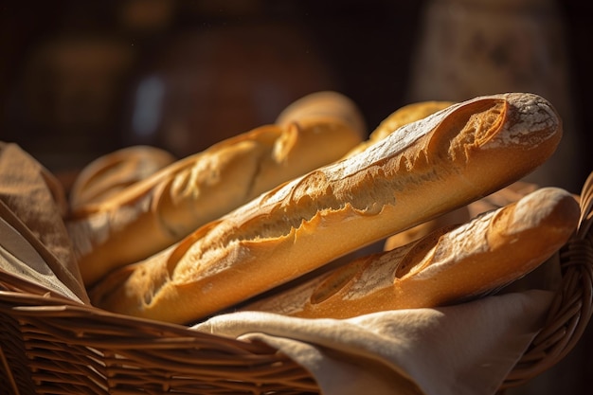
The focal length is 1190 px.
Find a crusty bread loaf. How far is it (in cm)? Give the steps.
Position in the image: (340, 206)
Edge pixels: (98, 305), (556, 116)
Span in the image = √((556 − 98)² + (305 − 116)²) = 495 px
Actual span ≈ 34.0 cm
Depth = focal length × actual span / span in the image = 1190 × 34.0 / 495 = 81.7 cm
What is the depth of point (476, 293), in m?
0.762
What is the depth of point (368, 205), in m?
0.809
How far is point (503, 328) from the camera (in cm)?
75.3
